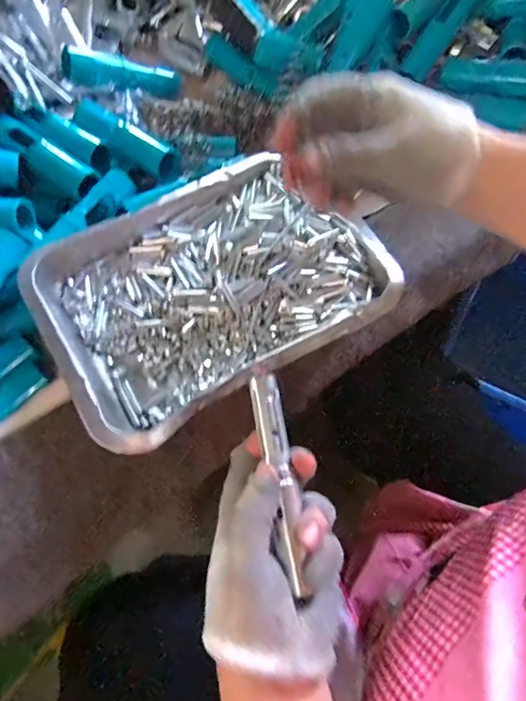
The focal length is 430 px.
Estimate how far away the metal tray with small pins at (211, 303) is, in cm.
33.8
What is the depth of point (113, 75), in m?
0.439
